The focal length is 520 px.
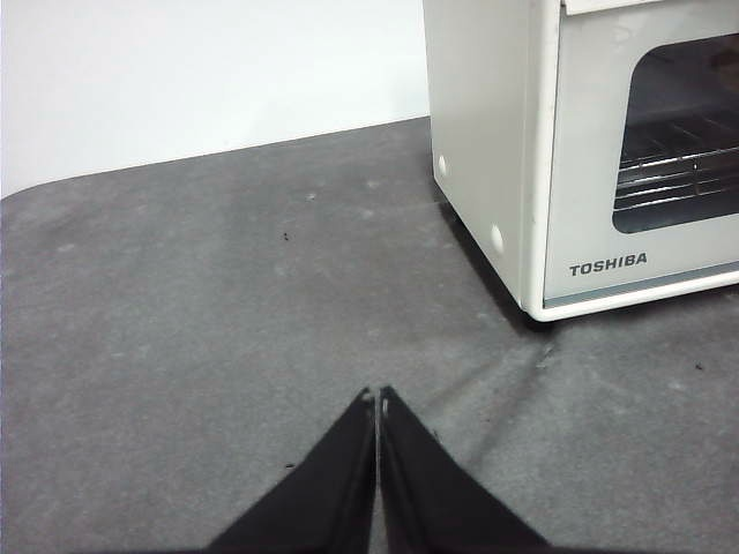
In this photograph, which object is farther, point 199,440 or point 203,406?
point 203,406

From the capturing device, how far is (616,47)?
21.1 centimetres

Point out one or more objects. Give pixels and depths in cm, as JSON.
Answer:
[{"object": "oven", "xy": [485, 150], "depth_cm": 29.7}]

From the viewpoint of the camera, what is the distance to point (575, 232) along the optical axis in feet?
0.844

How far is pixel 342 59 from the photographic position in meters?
0.655

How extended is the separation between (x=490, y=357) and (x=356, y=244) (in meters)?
0.175

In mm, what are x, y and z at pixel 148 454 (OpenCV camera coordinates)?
(-119, 92, 273)

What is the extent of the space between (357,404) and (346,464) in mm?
26

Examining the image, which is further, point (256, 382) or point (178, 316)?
point (178, 316)

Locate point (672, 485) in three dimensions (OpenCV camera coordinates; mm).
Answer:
(125, 88, 223)

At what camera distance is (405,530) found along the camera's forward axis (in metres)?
0.089

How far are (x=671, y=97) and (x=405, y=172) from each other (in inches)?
13.52

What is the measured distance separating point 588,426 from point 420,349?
0.334 ft

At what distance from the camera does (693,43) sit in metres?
0.216

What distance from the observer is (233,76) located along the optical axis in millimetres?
645

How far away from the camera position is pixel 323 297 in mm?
376

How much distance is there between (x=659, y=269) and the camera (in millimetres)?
279

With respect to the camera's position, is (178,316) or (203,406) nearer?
(203,406)
